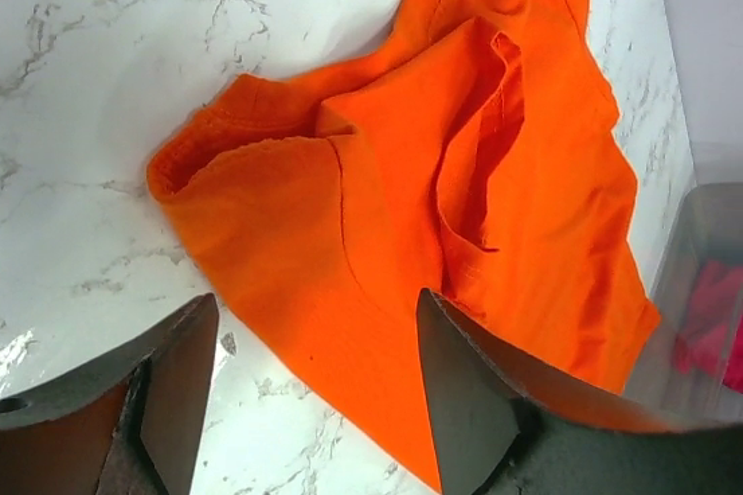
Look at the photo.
How much does the wrist need to advance for the fingertips to be even with the orange cloth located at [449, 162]?
A. 2.7 centimeters
B. 5.7 centimeters
C. 12.2 centimeters
C
How far do I shift left or right to line up with the orange cloth?
A. 6.8 centimeters left
B. 6.8 centimeters right
B
